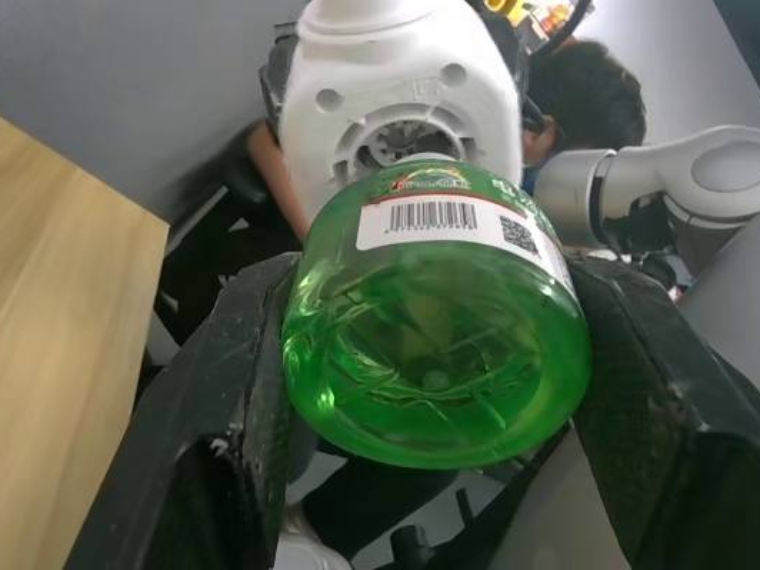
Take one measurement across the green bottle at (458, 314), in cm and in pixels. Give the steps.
Actual size ~ 3.8 cm
Edges: (287, 314), (580, 314)
Size in the image = 580 - 287 = 293 px
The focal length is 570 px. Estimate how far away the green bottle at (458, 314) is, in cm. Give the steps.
Distance = focal length * actual size / size in the image = 570 * 3.8 / 293 = 7.4 cm
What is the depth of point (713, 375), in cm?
6.2
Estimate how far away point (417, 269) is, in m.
0.075
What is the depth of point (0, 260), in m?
0.396
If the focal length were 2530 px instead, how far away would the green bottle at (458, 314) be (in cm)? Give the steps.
Distance = focal length * actual size / size in the image = 2530 * 3.8 / 293 = 32.8 cm
